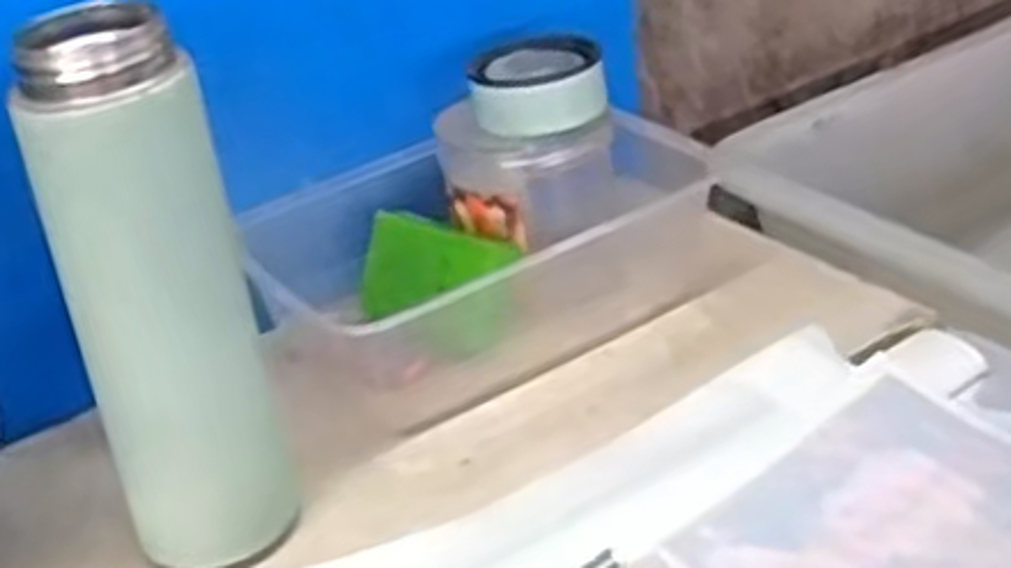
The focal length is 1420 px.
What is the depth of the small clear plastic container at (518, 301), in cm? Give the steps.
Edges: (270, 322), (707, 150)
Physical span ≈ 22.1 cm
Span in the image = sqrt((707 - 270)^2 + (322 - 150)^2) = 470 px
Distance = focal length * physical span / span in the image = 1420 * 22.1 / 470 = 66.8 cm
